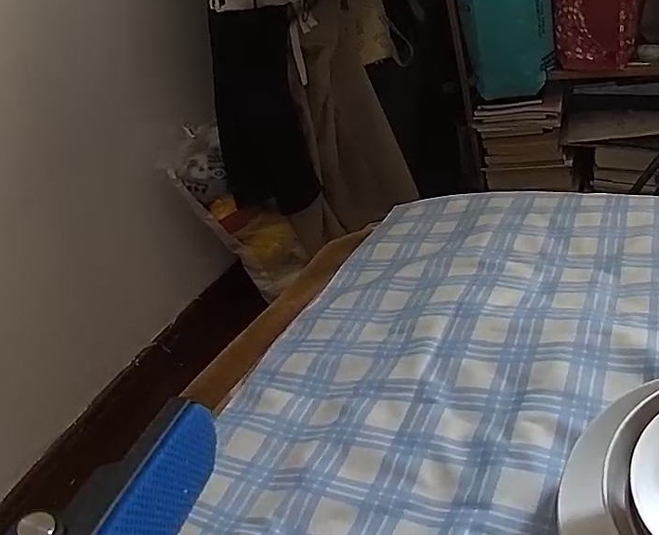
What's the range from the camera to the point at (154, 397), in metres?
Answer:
Estimated at 1.262 m.
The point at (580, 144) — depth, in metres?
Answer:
Its depth is about 1.124 m.
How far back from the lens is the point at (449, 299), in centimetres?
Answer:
Looks like 52.2 cm.
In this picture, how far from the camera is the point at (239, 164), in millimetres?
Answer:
It's 1192 mm away.
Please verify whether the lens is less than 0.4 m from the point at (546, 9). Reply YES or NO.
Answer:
NO
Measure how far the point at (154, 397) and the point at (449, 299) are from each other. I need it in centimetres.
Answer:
My estimate is 94.3 cm.
